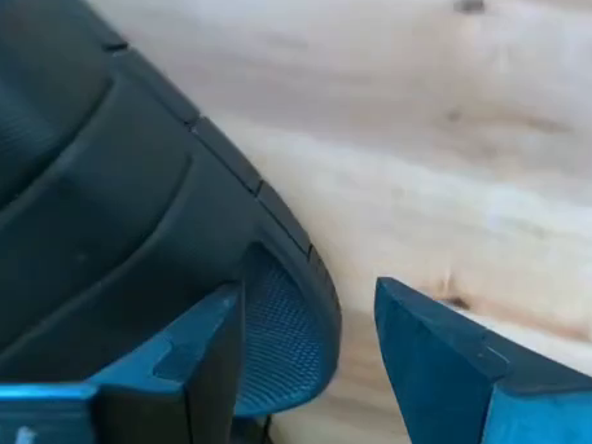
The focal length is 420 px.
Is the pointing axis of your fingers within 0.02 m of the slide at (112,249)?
No
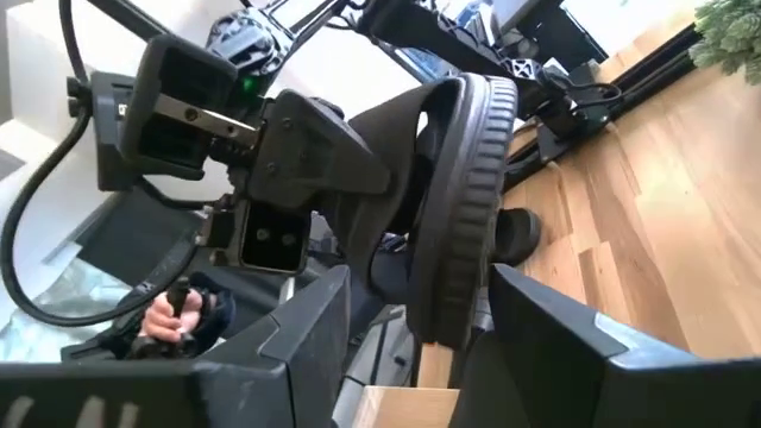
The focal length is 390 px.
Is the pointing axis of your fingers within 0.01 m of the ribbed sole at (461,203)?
No
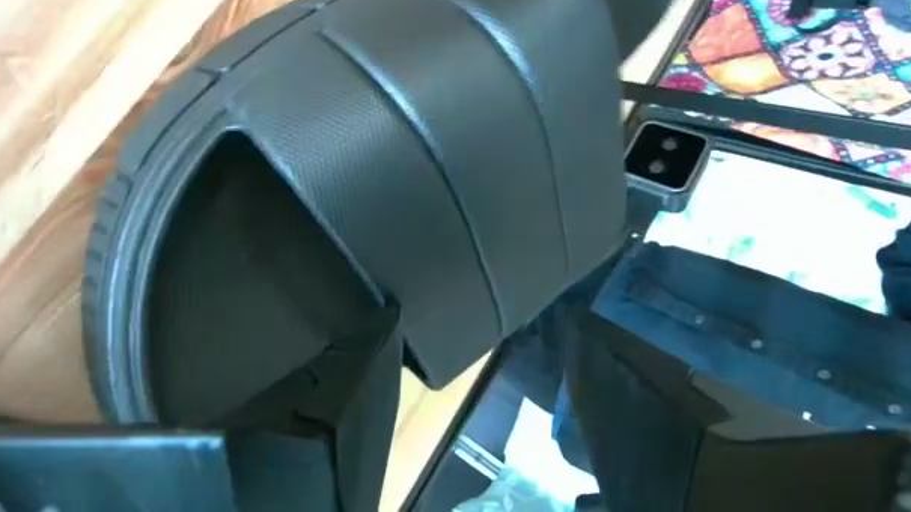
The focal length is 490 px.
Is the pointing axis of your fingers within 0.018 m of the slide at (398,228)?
No
